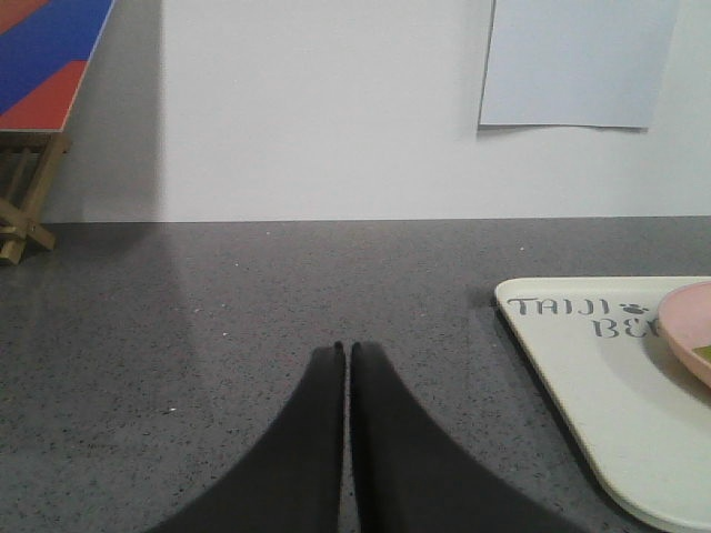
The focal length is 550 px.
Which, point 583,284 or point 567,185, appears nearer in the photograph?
point 583,284

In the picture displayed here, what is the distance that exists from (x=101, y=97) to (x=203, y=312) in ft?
1.164

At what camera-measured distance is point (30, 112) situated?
40.8 centimetres

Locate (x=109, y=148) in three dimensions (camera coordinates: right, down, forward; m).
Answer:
(-0.285, -0.114, 0.674)

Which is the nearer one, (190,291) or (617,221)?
(190,291)

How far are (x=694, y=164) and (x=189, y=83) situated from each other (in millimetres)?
626

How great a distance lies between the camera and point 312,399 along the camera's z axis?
90 millimetres

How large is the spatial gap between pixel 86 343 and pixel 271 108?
0.366 meters

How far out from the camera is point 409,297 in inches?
18.66

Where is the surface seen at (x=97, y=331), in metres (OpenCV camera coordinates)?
(-0.185, 0.069, 0.417)

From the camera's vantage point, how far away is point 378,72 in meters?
0.649

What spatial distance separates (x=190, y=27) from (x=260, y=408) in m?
0.479

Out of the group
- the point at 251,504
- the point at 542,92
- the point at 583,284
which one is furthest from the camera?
the point at 542,92

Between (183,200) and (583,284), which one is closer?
(583,284)

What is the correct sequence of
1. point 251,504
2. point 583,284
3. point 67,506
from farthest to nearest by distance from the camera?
point 583,284
point 67,506
point 251,504

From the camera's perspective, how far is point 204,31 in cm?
63.3

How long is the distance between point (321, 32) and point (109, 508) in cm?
53.4

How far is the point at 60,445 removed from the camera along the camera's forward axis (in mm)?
293

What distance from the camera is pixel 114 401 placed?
13.04 inches

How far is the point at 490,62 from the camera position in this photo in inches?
25.04

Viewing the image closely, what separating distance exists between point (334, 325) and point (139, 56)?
1.391 feet

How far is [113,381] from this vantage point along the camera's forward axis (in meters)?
0.352

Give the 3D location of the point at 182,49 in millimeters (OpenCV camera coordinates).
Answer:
(-185, -223, 640)
